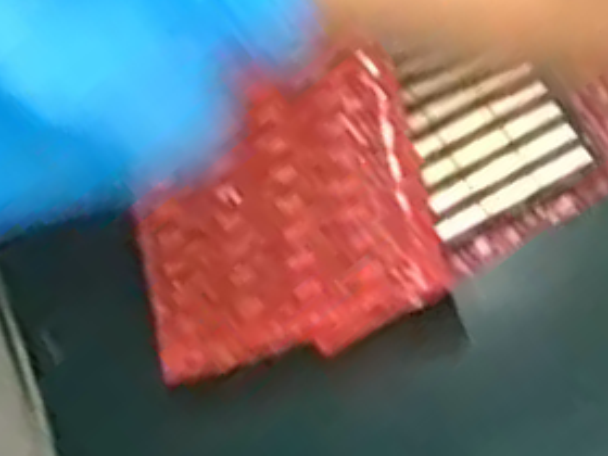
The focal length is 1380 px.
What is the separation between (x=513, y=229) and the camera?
0.449 meters

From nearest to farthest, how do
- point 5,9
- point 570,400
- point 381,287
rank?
1. point 5,9
2. point 381,287
3. point 570,400

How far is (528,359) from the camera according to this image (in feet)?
2.061

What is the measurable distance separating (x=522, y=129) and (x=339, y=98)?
63 mm

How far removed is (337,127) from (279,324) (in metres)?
0.065

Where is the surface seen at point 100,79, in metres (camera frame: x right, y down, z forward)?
(-0.030, -0.022, 0.216)

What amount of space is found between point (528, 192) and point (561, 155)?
1.6cm

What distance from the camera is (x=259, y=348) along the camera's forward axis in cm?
43.6

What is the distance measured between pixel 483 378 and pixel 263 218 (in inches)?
8.72

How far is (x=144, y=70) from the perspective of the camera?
0.714ft

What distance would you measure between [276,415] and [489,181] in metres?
0.213

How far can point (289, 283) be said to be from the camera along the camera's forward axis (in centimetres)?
43.7

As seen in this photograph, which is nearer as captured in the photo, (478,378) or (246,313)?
(246,313)

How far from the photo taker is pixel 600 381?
2.009 ft

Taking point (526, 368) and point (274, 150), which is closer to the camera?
point (274, 150)

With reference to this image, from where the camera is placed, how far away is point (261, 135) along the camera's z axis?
1.470ft

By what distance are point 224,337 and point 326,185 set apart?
0.057 m

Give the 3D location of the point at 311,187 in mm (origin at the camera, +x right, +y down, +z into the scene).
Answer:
(3, -13, 441)

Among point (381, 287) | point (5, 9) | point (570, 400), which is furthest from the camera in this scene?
point (570, 400)

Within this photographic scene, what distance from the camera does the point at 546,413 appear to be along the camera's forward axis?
0.608 metres

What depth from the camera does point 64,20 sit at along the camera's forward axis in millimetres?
211

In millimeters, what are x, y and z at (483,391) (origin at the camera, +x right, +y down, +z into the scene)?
(81, 74, 622)
